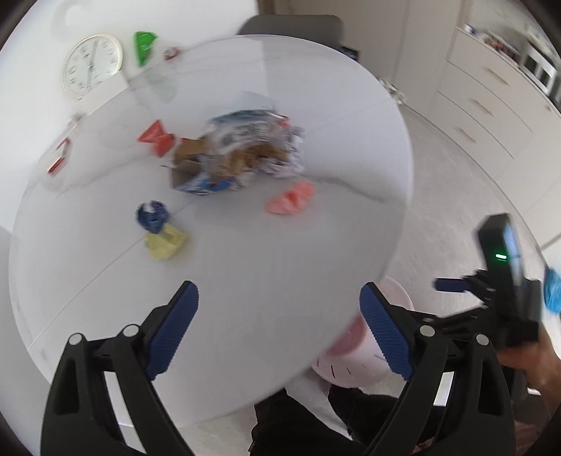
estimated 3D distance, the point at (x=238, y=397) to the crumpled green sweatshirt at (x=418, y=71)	no crumpled green sweatshirt visible
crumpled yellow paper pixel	(x=166, y=244)
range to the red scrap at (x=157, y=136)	32.2cm
